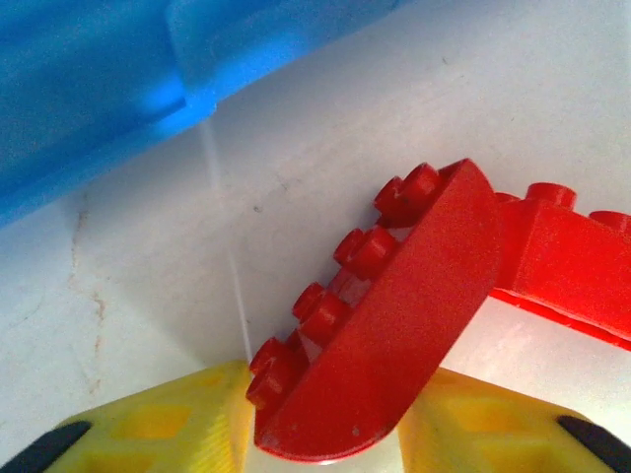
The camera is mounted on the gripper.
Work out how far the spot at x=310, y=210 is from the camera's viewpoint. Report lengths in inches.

The depth is 3.9 in.

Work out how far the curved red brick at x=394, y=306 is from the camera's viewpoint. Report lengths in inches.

The depth is 2.7 in.

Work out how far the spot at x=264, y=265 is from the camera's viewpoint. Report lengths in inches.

The depth is 3.8 in.

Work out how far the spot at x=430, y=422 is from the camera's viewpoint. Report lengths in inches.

The depth is 2.6 in.

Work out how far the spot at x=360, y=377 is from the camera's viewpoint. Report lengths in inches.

The depth is 2.6 in.

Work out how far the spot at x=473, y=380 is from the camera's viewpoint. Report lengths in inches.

The depth is 3.0 in.

